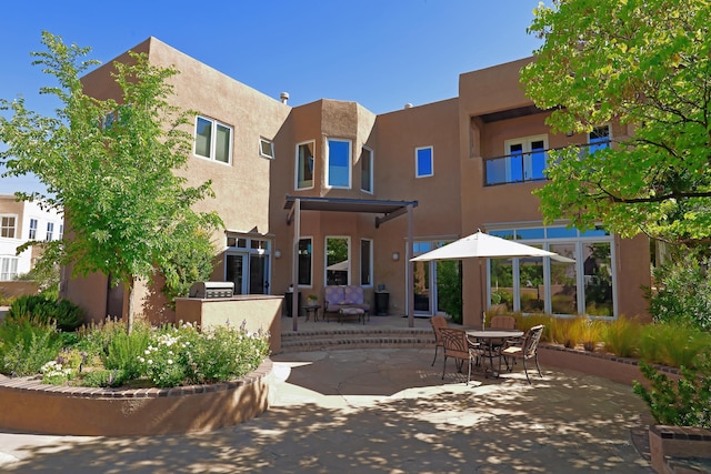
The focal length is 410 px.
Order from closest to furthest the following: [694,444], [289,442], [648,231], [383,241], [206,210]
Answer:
[694,444]
[289,442]
[648,231]
[206,210]
[383,241]

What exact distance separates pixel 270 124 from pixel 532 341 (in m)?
11.4

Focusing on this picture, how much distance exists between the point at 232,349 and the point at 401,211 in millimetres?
8855

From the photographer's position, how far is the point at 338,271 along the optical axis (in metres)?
15.1

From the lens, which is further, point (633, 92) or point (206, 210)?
point (206, 210)

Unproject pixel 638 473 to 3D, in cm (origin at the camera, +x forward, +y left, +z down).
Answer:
(387, -268, 224)

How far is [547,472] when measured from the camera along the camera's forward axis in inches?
153

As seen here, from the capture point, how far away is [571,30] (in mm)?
6613

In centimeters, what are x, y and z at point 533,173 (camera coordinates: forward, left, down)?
(1208, -528, -187)

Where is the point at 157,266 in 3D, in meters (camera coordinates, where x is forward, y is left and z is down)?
(10.24, 4.98, 0.75)

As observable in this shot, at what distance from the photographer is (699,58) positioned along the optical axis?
4.73 m

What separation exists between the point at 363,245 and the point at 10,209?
31.7m

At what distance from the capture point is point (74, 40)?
6.90 m

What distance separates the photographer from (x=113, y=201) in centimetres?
622

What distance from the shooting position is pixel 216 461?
4062 mm

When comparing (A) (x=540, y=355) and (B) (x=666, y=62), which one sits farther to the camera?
(A) (x=540, y=355)

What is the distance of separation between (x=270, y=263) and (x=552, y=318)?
9121 mm

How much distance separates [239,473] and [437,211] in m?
12.2

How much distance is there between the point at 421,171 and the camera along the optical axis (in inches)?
614

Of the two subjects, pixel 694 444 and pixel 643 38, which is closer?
pixel 694 444

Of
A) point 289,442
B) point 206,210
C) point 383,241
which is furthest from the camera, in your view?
point 383,241

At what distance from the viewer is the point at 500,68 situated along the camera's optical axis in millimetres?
12711

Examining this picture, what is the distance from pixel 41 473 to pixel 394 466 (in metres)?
3.27
